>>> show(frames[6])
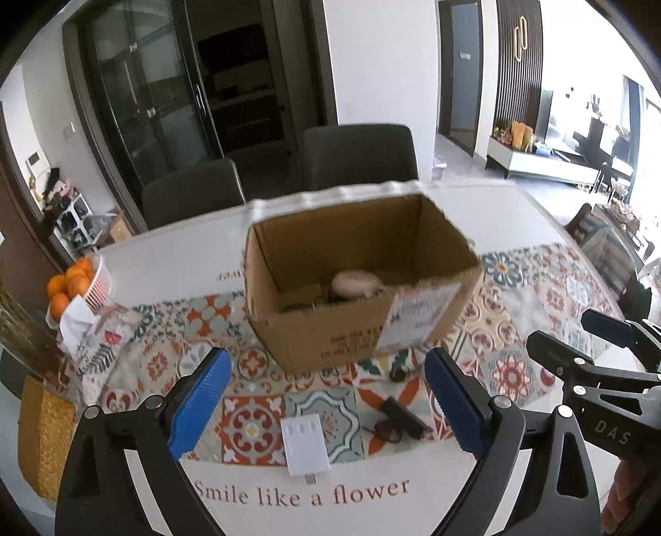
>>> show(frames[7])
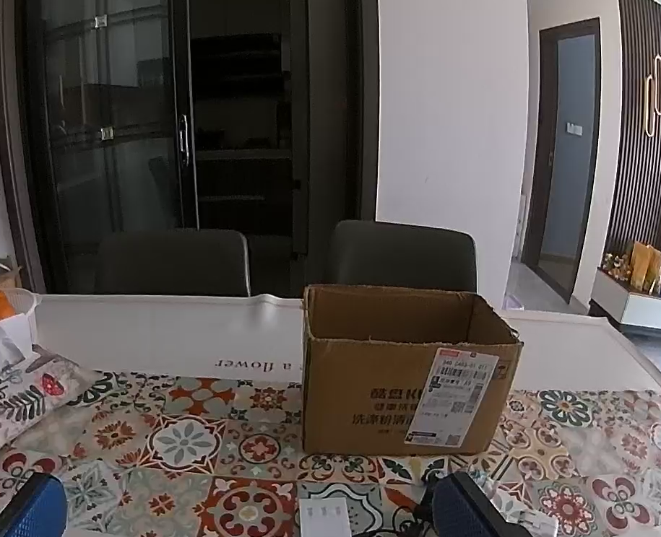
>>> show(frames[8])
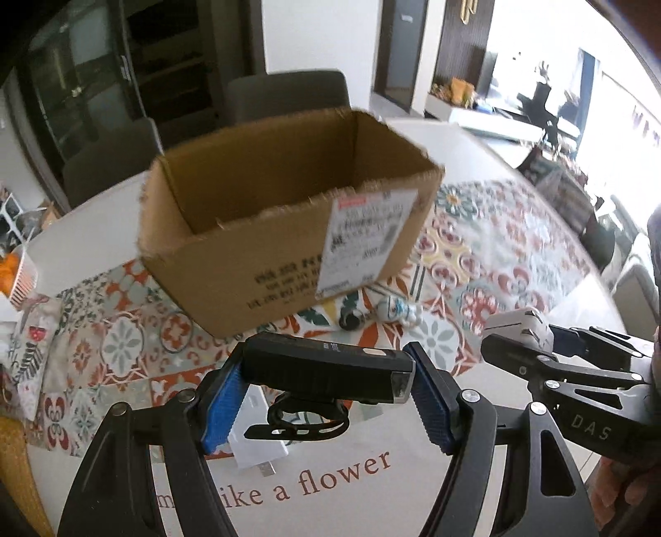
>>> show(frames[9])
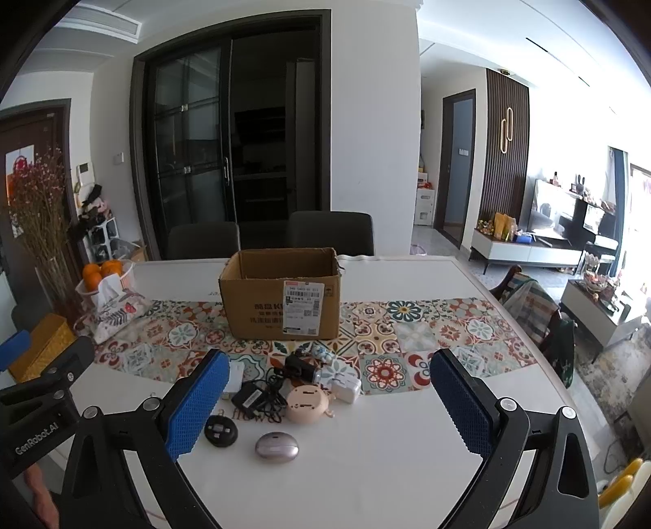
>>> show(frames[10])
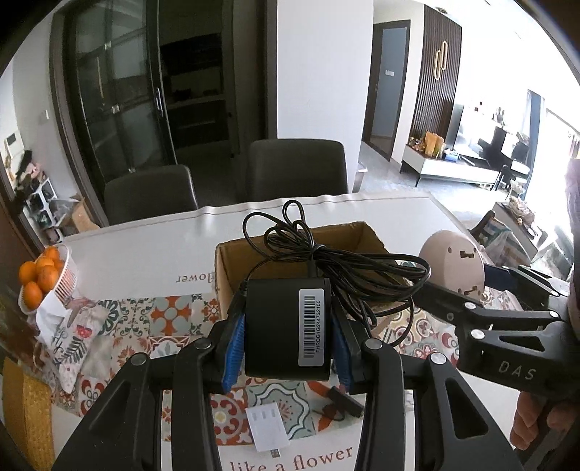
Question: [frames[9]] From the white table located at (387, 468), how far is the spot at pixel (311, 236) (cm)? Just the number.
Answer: 91.9

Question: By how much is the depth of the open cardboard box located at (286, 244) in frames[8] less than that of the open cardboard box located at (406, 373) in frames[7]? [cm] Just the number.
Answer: 27.6

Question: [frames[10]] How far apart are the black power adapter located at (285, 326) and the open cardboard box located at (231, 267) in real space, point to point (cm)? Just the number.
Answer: 25.5

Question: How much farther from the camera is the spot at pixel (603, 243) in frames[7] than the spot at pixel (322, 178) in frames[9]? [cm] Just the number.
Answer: 106.0

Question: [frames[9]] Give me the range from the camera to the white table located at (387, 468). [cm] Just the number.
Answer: 28.2

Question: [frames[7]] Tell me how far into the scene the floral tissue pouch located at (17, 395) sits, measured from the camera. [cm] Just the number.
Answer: 44.8

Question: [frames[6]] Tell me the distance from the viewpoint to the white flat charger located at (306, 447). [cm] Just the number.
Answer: 25.1

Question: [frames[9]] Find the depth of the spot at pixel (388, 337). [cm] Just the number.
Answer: 53.7

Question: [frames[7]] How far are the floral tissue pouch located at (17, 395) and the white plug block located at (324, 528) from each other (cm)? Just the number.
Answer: 41.9

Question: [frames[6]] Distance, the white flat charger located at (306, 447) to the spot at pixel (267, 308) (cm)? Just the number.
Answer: 17.8

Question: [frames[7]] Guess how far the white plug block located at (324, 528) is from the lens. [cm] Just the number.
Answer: 36.8

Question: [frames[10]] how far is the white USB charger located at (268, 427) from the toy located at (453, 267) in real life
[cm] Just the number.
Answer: 30.8

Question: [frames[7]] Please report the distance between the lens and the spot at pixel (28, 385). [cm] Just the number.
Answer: 46.8

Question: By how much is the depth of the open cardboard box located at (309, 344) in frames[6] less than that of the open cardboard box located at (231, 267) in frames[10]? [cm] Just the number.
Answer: 8.5

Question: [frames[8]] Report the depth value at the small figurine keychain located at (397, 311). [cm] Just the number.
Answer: 25.6

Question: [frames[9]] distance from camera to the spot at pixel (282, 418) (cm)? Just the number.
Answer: 36.2

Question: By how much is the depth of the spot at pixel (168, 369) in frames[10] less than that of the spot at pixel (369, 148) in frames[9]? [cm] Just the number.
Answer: 140.0

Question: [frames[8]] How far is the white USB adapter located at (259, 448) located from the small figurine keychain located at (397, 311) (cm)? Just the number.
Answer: 19.3

